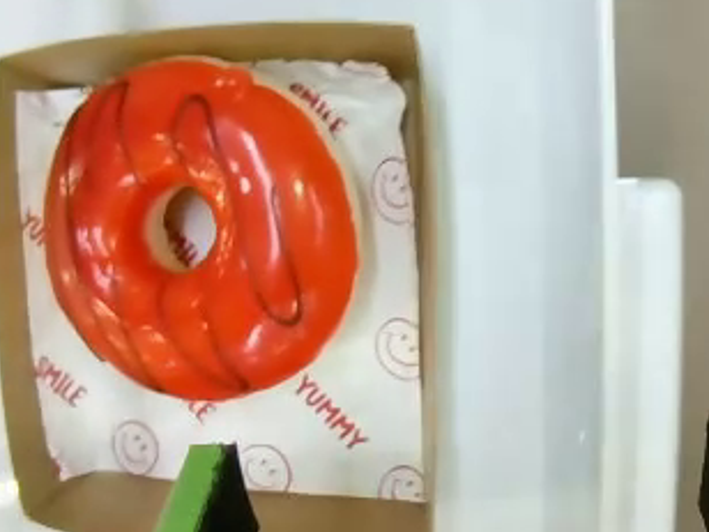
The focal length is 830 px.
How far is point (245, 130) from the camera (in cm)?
20.0
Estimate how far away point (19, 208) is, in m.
0.23
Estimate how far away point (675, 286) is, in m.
0.19
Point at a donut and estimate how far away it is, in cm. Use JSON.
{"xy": [212, 330], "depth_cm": 20.3}
